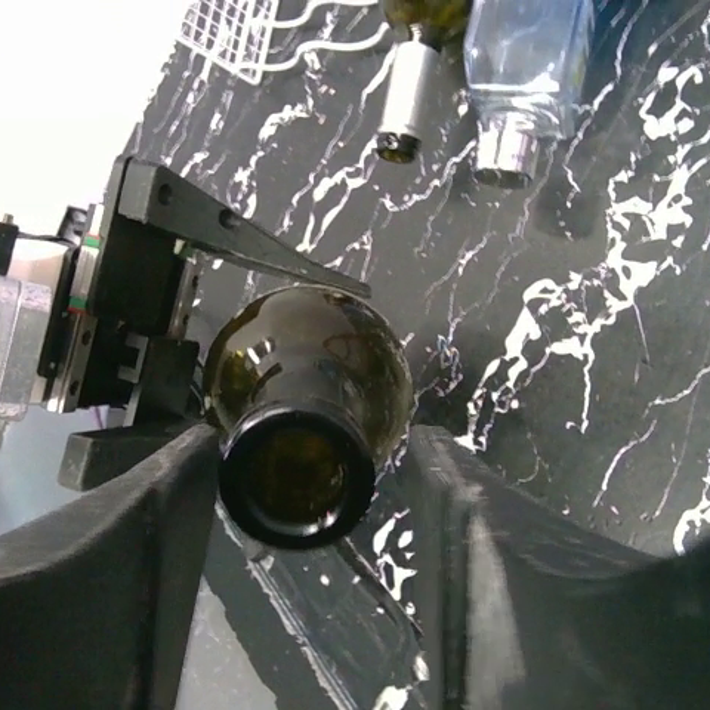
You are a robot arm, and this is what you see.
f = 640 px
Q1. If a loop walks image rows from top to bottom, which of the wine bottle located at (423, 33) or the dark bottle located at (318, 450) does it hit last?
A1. The dark bottle

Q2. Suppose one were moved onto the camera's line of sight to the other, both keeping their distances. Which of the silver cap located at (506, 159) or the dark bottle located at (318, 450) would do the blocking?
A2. The dark bottle

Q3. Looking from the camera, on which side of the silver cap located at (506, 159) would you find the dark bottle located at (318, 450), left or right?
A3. Left

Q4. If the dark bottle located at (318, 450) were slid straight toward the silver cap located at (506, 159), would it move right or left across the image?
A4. Right

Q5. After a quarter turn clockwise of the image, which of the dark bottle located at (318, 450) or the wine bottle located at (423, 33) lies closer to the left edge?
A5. The dark bottle

